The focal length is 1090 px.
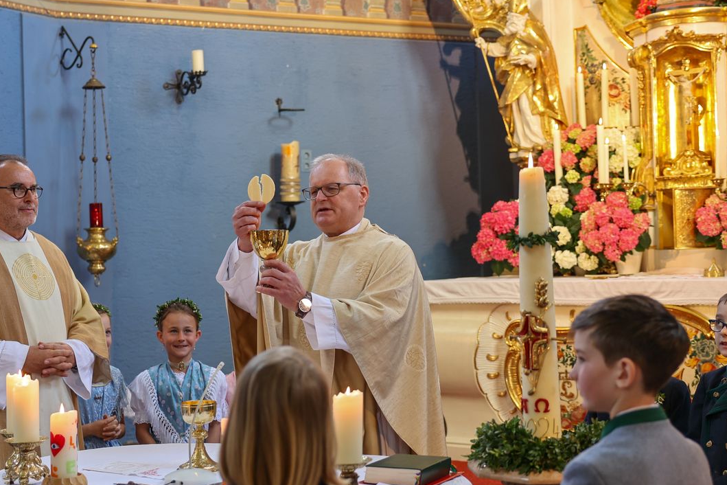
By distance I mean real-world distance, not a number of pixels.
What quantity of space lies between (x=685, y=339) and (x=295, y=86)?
568 cm

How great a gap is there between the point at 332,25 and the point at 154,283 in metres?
2.21

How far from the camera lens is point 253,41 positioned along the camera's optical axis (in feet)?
24.3

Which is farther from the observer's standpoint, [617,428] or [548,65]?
[548,65]

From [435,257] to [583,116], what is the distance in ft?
5.08

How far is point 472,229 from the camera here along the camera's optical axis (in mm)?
8167

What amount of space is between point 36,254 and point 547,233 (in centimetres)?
230

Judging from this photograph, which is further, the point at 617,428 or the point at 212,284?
the point at 212,284

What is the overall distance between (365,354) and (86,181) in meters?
3.73

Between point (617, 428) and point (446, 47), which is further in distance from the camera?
point (446, 47)

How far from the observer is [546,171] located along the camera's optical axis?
22.4 ft

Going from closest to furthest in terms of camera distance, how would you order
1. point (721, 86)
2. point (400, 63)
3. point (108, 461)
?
point (108, 461)
point (721, 86)
point (400, 63)

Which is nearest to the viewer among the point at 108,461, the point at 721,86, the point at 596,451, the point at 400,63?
the point at 596,451

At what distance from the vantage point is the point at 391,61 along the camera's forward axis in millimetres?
7846

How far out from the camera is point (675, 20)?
254 inches

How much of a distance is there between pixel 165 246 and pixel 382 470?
446 centimetres

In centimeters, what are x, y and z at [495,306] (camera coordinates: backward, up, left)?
(-637, -37, -76)

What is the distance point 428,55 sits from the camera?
799 cm

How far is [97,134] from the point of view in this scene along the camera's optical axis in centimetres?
691

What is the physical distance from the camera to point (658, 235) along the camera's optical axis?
22.0ft

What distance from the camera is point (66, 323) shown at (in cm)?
429

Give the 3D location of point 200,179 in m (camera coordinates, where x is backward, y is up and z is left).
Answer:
(-7.19, 0.42, 1.08)

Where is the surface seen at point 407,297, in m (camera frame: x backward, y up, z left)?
(-3.76, -0.19, -0.15)
